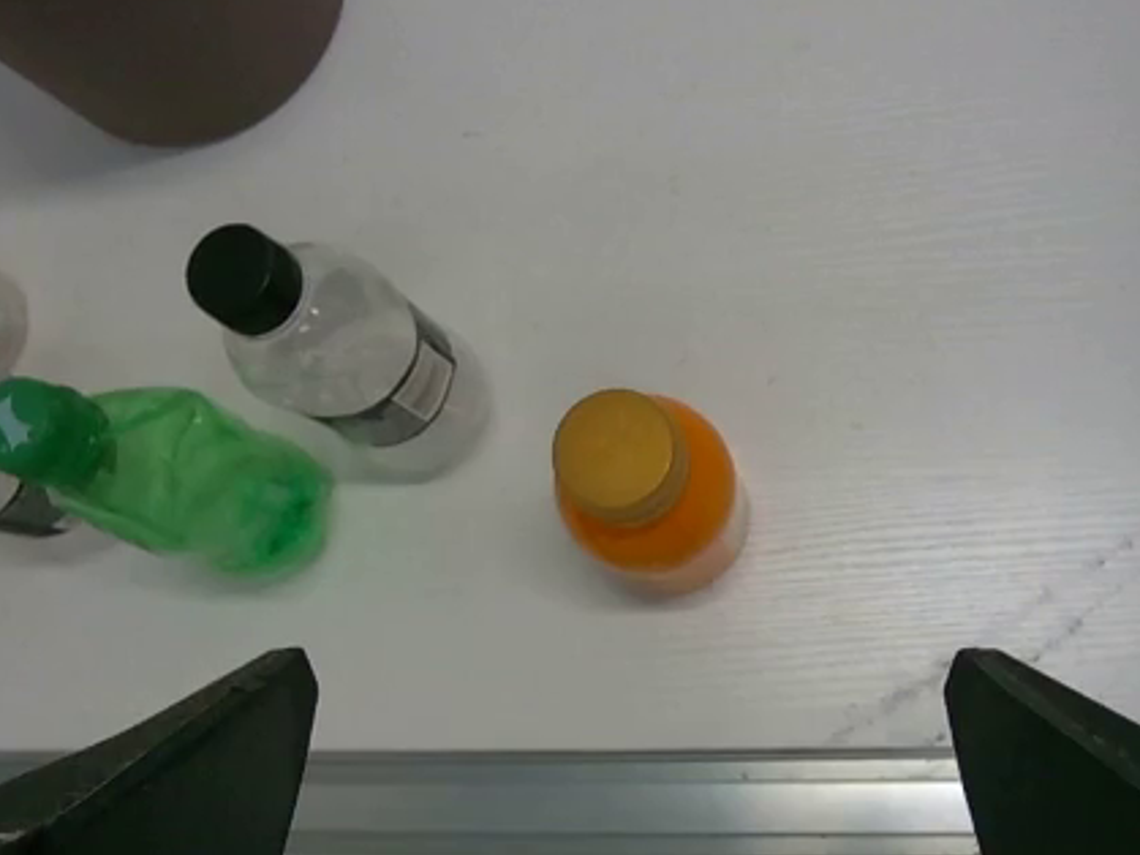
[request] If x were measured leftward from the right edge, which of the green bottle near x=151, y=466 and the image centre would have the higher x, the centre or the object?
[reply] the object
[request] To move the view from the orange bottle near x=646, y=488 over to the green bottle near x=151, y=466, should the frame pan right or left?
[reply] left
